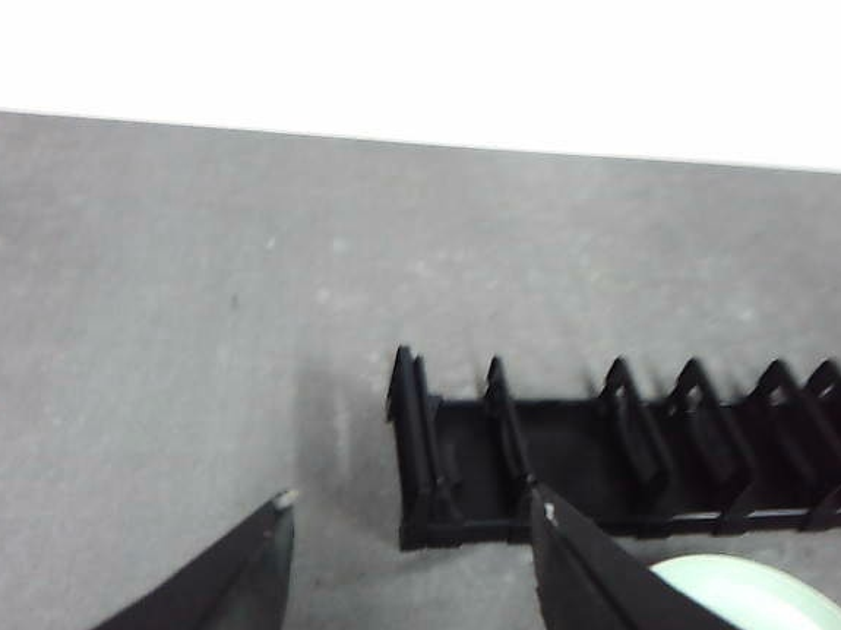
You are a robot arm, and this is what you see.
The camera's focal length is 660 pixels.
Must the end effector translate rightward to align with the pale green round plastic plate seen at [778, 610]?
yes
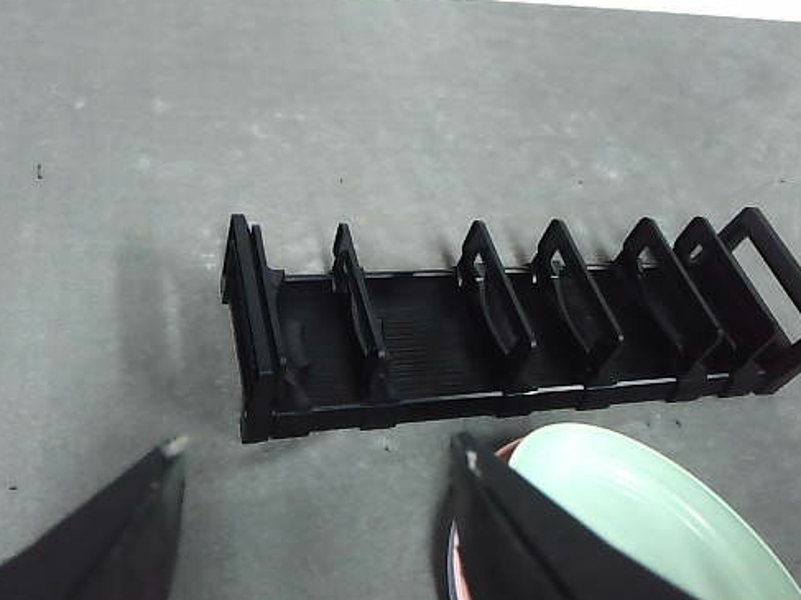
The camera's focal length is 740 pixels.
Must the end effector translate rightward to align with the pale green round plastic plate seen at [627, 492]?
yes
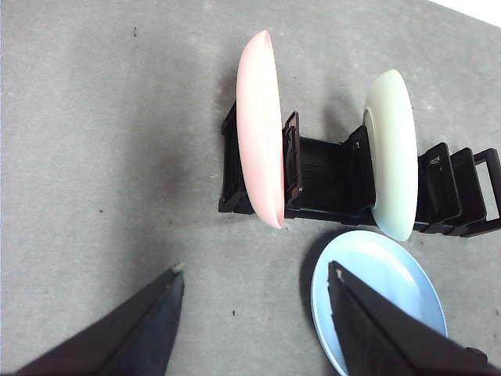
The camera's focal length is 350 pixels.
Must the end effector translate rightward to align with the blue plate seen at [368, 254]?
yes
